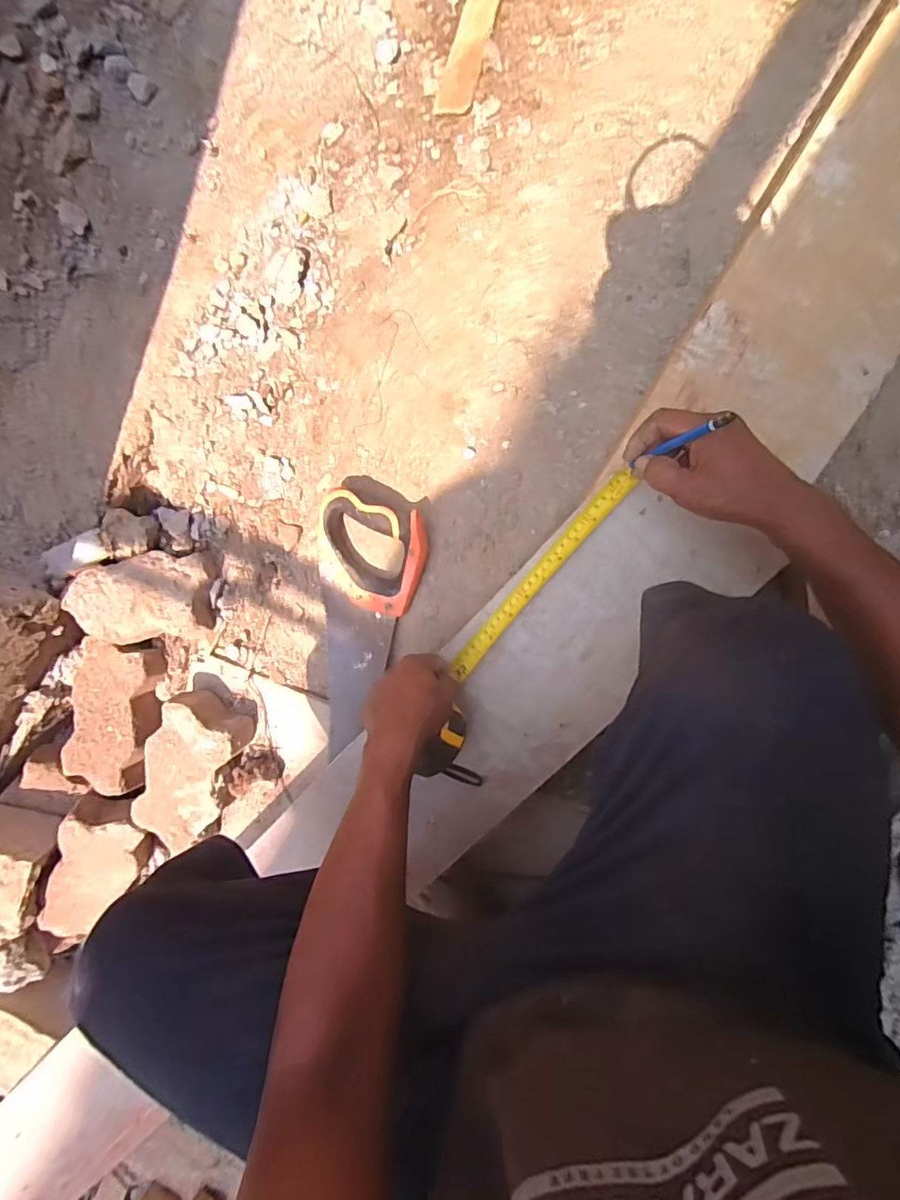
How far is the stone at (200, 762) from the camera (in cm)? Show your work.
Endpoints: (218, 694), (160, 843)
Real size ≈ 21.7 cm
Apparent size = √((218 − 160)² + (843 − 694)²) = 160 px
Focal length ≈ 530 px
Distance from the camera = focal length × real size / apparent size = 530 × 21.7 / 160 = 71.9 cm
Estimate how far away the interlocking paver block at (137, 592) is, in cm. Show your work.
Endpoints: (61, 603), (210, 594)
Real size ≈ 20.2 cm
Apparent size = √((210 − 61)² + (603 − 594)²) = 149 px
Distance from the camera = focal length × real size / apparent size = 530 × 20.2 / 149 = 71.9 cm
